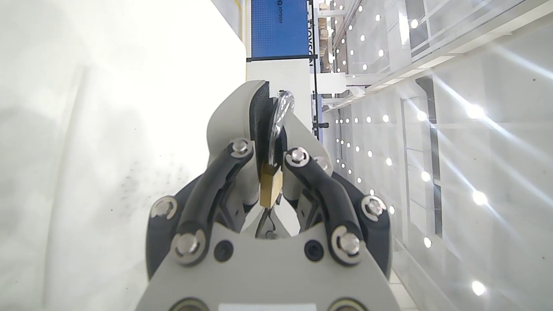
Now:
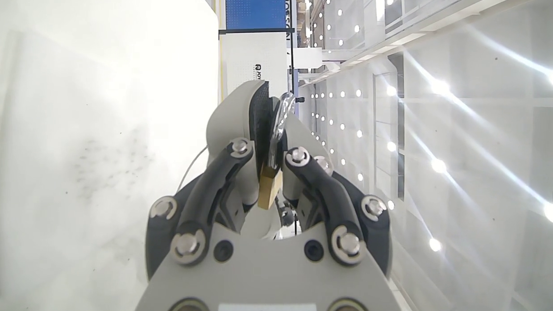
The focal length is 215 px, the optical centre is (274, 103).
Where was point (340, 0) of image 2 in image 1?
[363, 26]
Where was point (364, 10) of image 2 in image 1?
[388, 34]
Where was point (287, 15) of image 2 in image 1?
[309, 42]
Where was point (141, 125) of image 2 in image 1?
[177, 148]
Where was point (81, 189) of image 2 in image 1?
[124, 208]
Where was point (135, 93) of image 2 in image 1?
[174, 119]
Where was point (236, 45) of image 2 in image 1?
[261, 72]
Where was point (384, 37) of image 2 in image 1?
[410, 61]
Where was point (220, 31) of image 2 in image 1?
[247, 59]
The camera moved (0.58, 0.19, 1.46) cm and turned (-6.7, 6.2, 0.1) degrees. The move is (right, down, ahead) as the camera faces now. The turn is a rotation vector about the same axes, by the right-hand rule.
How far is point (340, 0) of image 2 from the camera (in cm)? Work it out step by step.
In image 1: (363, 26)
Lens distortion: small
With the camera's turn undone = (363, 26) rotated by (6.7, -6.2, -0.1) degrees = (340, 0)
Shift in x = 340 − 340 = 0 px, too small to triangulate
Depth by eye ≈ 629.9 cm
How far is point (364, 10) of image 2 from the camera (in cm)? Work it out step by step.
In image 1: (388, 34)
Lens distortion: small
With the camera's turn undone = (388, 34) rotated by (6.7, -6.2, -0.1) degrees = (364, 9)
Shift in y = 9 − 10 = -1 px, too small to triangulate
Depth by eye ≈ 556.1 cm
